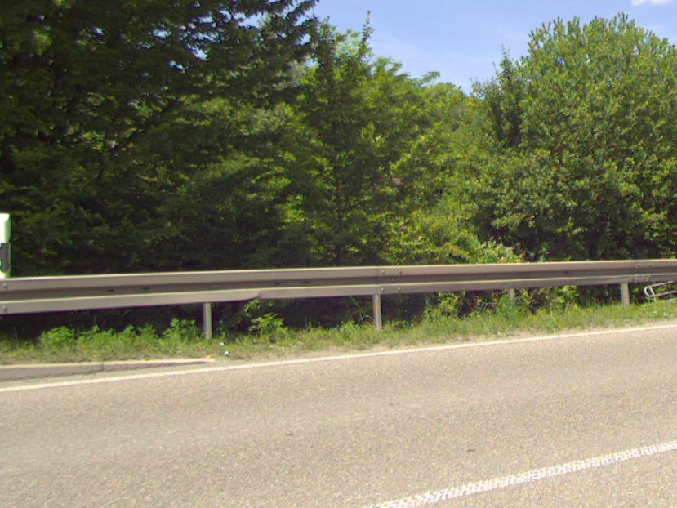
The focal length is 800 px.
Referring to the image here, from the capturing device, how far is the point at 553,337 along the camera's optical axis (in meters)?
8.67

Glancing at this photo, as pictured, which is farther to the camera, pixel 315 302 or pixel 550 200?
pixel 550 200

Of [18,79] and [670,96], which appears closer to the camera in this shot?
[18,79]

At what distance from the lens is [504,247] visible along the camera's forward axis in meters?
20.4

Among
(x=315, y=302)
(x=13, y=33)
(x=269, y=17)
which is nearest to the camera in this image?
(x=13, y=33)

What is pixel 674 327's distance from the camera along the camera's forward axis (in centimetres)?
929

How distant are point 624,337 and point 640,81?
14.3 metres

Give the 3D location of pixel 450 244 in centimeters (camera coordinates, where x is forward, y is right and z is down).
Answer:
(1922, 273, -23)

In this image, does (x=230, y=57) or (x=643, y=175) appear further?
(x=643, y=175)

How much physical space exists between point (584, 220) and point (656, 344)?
46.6ft

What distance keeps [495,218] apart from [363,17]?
9355mm

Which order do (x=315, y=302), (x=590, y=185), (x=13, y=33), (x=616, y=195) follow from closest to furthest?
(x=13, y=33), (x=315, y=302), (x=590, y=185), (x=616, y=195)

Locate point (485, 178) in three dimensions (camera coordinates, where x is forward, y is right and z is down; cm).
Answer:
(2233, 418, -206)

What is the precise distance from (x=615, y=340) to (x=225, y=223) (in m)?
6.12

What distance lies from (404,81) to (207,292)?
26.4 m

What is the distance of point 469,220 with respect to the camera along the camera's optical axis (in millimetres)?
22986

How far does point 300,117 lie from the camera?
43.3 feet

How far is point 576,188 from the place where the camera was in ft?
67.3

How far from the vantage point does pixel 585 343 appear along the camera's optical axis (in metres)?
8.27

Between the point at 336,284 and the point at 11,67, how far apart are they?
487cm

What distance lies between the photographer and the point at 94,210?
34.2 ft

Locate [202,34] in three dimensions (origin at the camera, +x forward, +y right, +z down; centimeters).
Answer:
(1327, -217, -344)

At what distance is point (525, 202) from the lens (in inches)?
809
